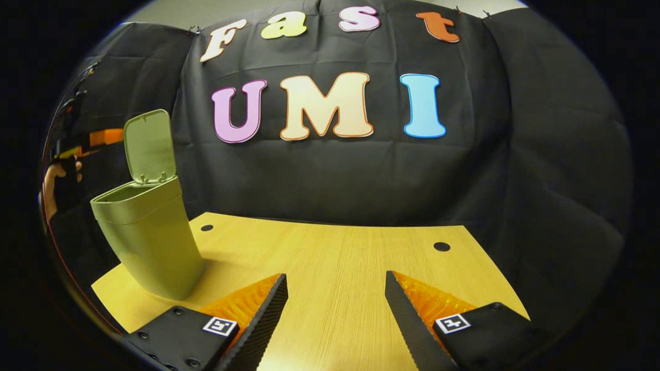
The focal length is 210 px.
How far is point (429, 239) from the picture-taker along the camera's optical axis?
0.565 m

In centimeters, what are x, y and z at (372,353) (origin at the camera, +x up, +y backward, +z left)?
(-29.5, -21.0, -6.7)

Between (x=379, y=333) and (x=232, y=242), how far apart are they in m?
0.516

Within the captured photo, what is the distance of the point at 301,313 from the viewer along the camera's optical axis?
0.310 metres

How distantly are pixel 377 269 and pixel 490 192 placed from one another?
25.76 inches

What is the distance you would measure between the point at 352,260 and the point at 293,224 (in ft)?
0.979

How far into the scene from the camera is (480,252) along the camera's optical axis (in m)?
0.452

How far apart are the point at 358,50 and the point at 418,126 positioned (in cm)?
45.8

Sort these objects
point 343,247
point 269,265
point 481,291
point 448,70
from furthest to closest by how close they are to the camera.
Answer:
point 448,70 > point 343,247 > point 269,265 > point 481,291

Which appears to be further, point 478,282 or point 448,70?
point 448,70

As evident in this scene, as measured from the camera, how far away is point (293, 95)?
2.542 ft

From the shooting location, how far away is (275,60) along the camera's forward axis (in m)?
0.763

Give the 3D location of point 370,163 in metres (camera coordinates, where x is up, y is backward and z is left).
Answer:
(0.096, -0.762, -0.153)

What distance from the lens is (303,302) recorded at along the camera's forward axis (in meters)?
0.343

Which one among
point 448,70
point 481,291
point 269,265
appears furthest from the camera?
point 448,70

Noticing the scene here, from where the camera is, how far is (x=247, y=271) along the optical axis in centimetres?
43.6

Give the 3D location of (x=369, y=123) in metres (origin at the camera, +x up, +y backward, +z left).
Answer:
(0.268, -0.737, -0.150)

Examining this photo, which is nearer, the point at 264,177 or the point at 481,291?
the point at 481,291

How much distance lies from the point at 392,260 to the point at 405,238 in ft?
0.431

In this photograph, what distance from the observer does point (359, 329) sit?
0.876ft

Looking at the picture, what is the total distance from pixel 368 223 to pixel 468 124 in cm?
63.3

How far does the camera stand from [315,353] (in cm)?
21.4

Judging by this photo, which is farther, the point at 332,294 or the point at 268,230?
the point at 268,230
